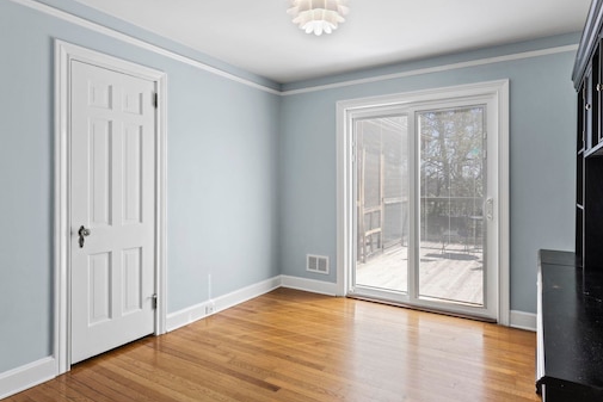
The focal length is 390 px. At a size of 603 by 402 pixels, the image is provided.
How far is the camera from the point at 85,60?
282cm

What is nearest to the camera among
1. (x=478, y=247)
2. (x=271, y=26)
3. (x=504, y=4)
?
(x=504, y=4)

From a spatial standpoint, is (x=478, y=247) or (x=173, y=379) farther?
(x=478, y=247)

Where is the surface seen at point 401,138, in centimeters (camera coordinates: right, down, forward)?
(108, -66, 407)

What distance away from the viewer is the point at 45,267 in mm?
2689

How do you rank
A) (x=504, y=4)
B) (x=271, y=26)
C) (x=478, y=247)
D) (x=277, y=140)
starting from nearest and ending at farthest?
(x=504, y=4)
(x=271, y=26)
(x=478, y=247)
(x=277, y=140)

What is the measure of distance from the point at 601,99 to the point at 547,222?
172cm

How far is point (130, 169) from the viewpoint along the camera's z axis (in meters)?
3.20

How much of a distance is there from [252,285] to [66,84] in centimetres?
269

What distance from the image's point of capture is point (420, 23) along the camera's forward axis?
2929mm

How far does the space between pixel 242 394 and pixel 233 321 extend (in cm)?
131

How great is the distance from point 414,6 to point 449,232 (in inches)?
84.7

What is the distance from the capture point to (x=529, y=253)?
3.35 meters

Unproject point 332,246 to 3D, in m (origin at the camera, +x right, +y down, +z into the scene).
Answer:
(0.37, 0.52, 4.50)

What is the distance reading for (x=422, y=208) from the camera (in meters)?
3.94

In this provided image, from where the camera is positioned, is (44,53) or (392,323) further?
(392,323)

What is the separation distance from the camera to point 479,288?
3684 mm

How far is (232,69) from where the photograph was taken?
4.08 metres

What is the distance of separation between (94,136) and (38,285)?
108cm

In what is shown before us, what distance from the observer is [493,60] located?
3.40m

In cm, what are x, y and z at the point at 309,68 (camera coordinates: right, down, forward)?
(10, -144, 416)

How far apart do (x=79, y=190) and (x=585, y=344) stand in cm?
303
